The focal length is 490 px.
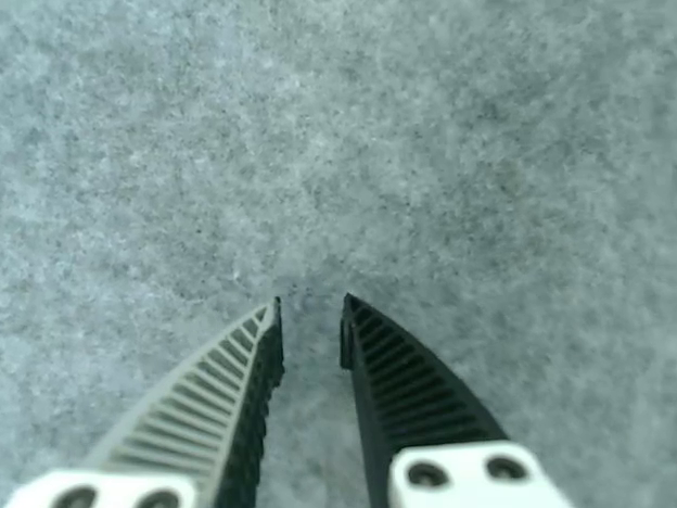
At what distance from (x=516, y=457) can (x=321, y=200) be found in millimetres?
73

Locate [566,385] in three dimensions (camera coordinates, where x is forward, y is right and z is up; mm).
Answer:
(135, 63, -36)

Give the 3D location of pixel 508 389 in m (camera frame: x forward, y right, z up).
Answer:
(0.133, 0.046, -0.037)

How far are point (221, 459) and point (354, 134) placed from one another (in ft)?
0.261

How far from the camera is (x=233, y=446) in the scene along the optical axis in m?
0.082

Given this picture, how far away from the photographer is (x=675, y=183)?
0.438 ft

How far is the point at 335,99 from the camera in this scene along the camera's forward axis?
12.0cm

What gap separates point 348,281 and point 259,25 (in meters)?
0.065

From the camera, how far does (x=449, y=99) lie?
0.404 ft

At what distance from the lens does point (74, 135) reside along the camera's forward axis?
11.5cm

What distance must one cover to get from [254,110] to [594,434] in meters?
0.127

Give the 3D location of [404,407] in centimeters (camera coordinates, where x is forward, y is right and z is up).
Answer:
(8.8, 1.2, -2.8)

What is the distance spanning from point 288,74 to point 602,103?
8.2cm

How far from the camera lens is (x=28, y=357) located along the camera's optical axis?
12.0 cm

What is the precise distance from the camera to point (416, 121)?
12.3 centimetres

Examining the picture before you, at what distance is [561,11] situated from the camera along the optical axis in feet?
0.409

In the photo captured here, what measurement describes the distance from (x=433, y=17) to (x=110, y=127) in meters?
0.082

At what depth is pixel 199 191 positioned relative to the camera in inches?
4.72

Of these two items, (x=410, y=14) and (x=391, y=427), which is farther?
(x=410, y=14)

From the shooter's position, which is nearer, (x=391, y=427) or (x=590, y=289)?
(x=391, y=427)
